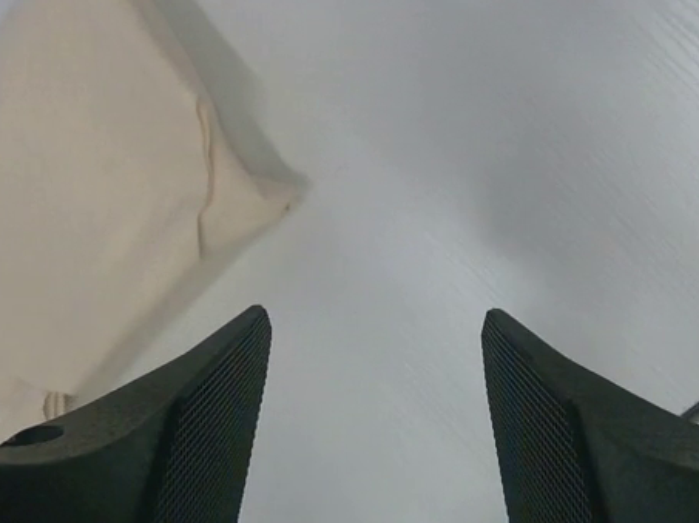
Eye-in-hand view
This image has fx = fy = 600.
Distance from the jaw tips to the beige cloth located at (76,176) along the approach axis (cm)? 19.2 cm
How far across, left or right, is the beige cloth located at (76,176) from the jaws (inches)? Left by 7.5 in
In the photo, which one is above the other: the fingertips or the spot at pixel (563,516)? The fingertips
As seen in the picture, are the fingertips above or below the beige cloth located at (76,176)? Below
